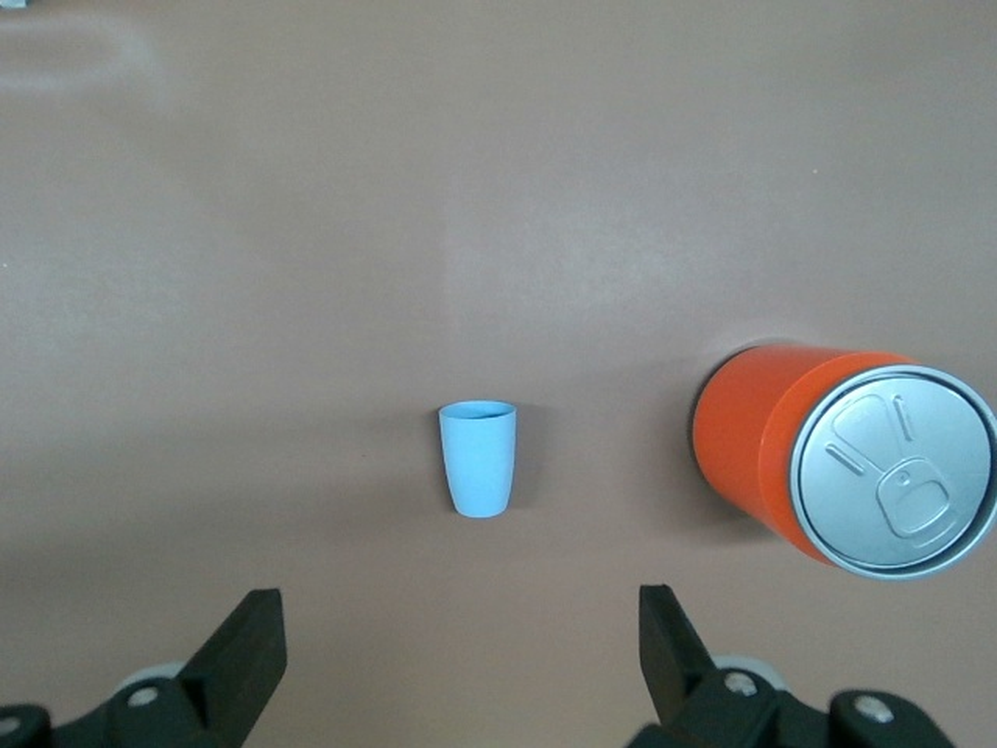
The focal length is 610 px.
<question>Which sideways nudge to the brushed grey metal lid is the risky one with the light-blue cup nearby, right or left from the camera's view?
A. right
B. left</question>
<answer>B</answer>
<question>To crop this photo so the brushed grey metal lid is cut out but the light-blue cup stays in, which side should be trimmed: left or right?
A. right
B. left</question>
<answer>A</answer>
